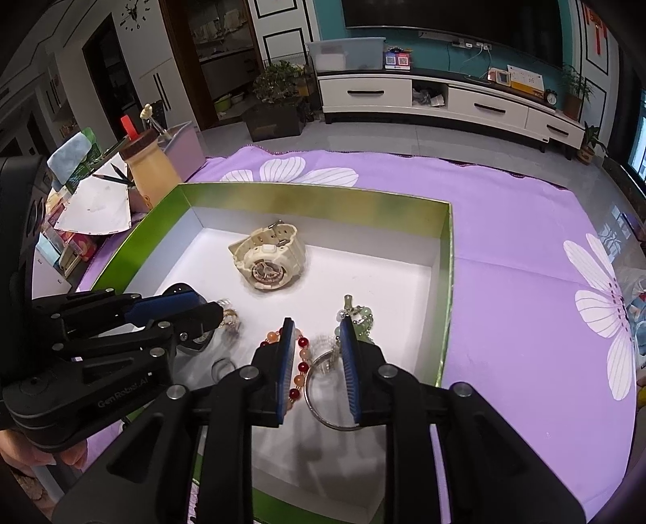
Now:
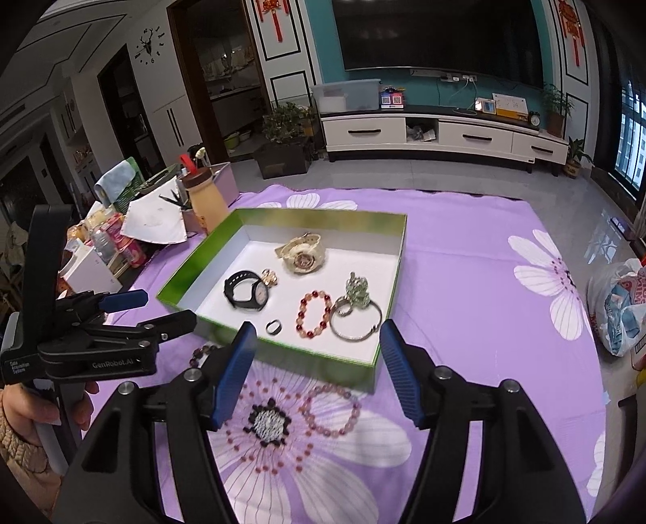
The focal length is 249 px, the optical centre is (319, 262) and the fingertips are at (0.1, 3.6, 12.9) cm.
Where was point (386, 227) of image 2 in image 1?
[410, 221]
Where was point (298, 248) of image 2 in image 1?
[258, 253]
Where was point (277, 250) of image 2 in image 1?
[232, 248]
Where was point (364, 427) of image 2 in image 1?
out of view
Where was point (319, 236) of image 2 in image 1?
[295, 229]
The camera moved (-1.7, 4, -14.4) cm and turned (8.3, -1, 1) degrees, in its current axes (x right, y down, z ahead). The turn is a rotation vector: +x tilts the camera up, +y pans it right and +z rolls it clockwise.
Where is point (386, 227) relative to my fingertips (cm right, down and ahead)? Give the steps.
In image 1: (410, 221)
Lens distortion: small
Corrected for the turn = (410, 221) rotated by (-8.3, 1, -1) degrees = (413, 256)
Disparity in y = 256 - 227 = 29 px
Pixels from centre = 256 - 262 = -6 px
Depth = (focal length × move down - pixels from centre × move ahead) / disparity = (249 × 4 - (-6) × (-14.4)) / 29 = (996 - 86.4) / 29 = 909.6 / 29 = 31.4 cm
Right of the camera ≈ 8.8 cm
Down from the camera ≈ -4.4 cm
Offset = (right, down, depth) - fingertips = (8.8, -4.4, 31.4) - (0.1, 3.6, 12.9) = (8.7, -8.0, 18.5) cm
Would closing now pinch that exact spot? no
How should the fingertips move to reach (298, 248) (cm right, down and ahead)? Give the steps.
In image 1: (258, 253)
Lens distortion: small
Corrected for the turn = (258, 253) rotated by (-8.3, 1, -1) degrees = (262, 290)
Disparity in y = 290 - 248 = 42 px
Pixels from centre = 290 - 262 = 28 px
Depth = (focal length × move down - pixels from centre × move ahead) / disparity = (249 × 4 - 28 × (-14.4)) / 42 = (996 - (-403.2)) / 42 = 1399.2 / 42 = 33.3 cm
Right of the camera = (x - centre x) × depth / focal length = (298 - 319) × 33.3 / 249 = -2.8 cm
Down from the camera = (y - centre y) × depth / focal length = (248 - 262) × 33.3 / 249 = -1.9 cm
Offset = (right, down, depth) - fingertips = (-2.8, -1.9, 33.3) - (0.1, 3.6, 12.9) = (-2.9, -5.5, 20.4) cm
Would closing now pinch that exact spot? no
